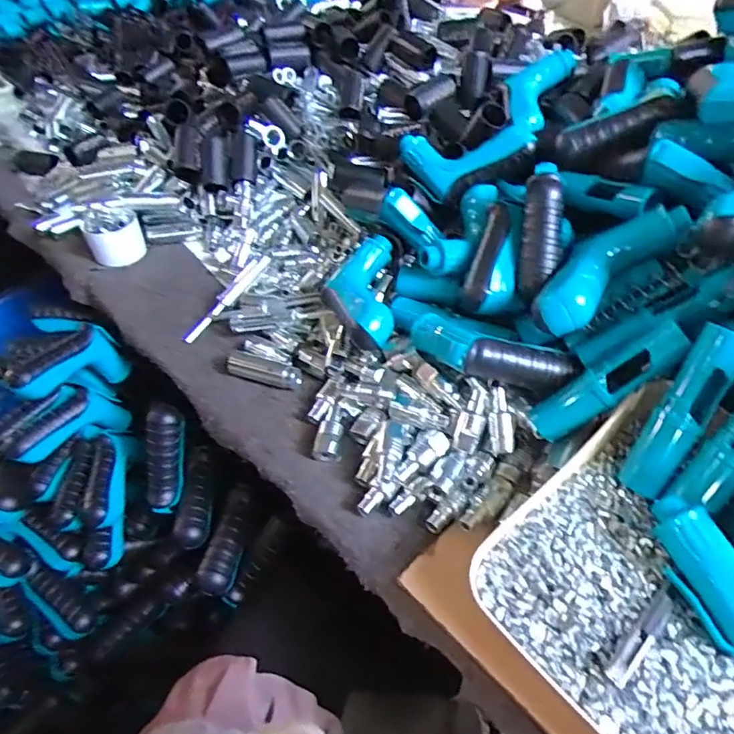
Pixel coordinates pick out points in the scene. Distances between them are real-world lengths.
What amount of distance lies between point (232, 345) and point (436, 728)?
65.1 centimetres

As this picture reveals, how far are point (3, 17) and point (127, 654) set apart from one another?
1335mm

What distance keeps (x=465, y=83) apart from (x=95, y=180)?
518mm

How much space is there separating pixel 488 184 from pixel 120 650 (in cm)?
68.8

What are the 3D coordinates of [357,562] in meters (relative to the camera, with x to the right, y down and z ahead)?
(-0.007, 0.149, 0.410)

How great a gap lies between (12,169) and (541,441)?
90.7cm

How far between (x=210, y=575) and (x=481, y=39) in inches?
29.88

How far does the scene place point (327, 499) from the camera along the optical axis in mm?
438

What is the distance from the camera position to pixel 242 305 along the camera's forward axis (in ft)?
1.972

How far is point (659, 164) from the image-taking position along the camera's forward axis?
0.426m

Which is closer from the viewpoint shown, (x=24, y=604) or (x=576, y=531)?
(x=576, y=531)

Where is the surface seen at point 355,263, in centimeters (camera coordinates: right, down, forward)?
(-1.2, -10.2, 52.9)

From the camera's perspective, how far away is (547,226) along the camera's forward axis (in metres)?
0.444

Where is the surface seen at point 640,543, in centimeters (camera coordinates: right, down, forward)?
(17.4, 11.3, 34.1)

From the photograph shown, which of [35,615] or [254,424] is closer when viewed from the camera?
[254,424]

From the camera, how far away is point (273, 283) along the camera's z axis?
619mm

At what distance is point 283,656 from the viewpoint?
1.799ft

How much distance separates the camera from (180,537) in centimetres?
55.0

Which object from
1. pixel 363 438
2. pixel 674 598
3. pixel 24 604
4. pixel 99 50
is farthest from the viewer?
pixel 99 50

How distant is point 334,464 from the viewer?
45.6 centimetres

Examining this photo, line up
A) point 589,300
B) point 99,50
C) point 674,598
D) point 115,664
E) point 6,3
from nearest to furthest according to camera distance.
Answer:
point 674,598 < point 589,300 < point 115,664 < point 99,50 < point 6,3

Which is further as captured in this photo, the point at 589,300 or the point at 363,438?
the point at 363,438

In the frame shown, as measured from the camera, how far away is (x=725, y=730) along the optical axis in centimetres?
28.0
